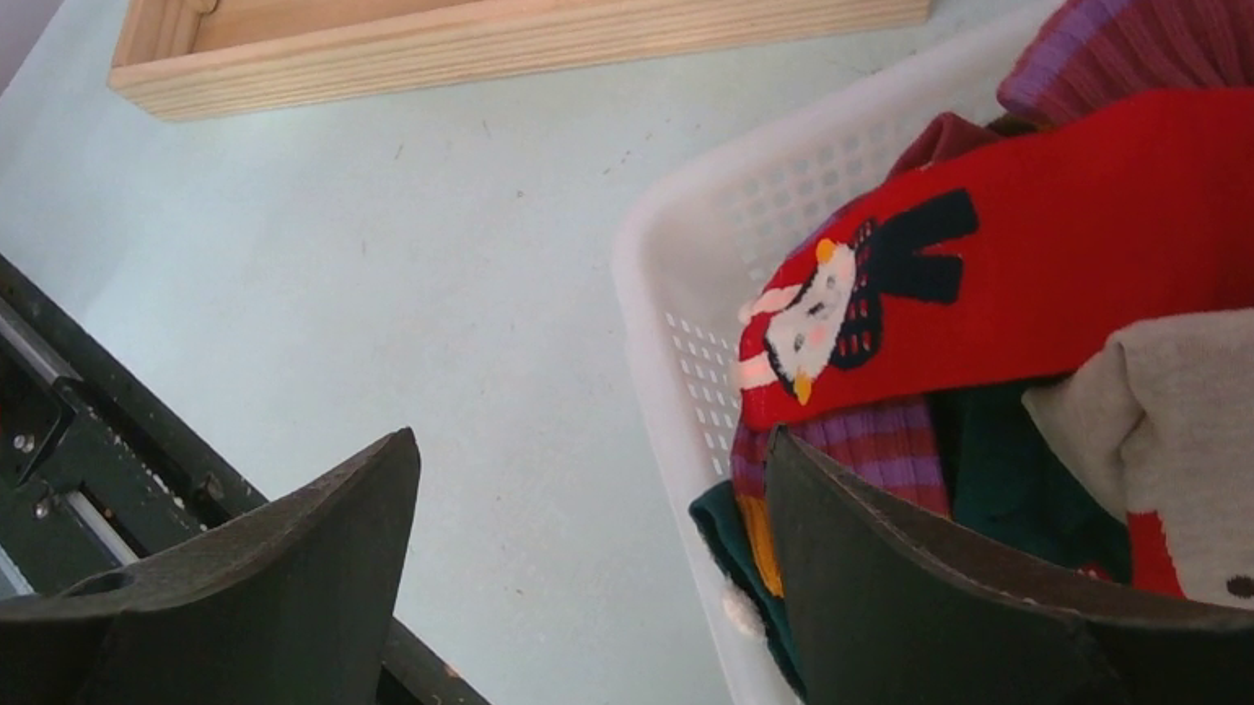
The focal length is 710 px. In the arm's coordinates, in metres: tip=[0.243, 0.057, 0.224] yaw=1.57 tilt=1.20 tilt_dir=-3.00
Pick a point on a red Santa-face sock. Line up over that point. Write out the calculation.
Red Santa-face sock: pixel (1091, 228)
Going straight down, the gripper lands at: (692, 497)
Gap right in the picture ≈ 0.125 m
Gap up in the picture ≈ 0.068 m
Picture right, in the arm's axes = (cos(yaw), sin(yaw)) = (cos(1.57), sin(1.57)) = (0.001, 1.000)
Picture up, in the arm's axes = (-sin(yaw), cos(yaw)) = (-1.000, 0.001)
Move = gap right × picture right + gap up × picture up = 0.125 × (0.001, 1.000) + 0.068 × (-1.000, 0.001) = (-0.068, 0.125) m
Target = tip + move = (0.243, 0.057) + (-0.068, 0.125) = (0.175, 0.182) m
Length of the move = √((-0.068)² + 0.125²) = 0.142 m
Already lined up (within 0.02 m)? 0.142 ≥ 0.02, so no
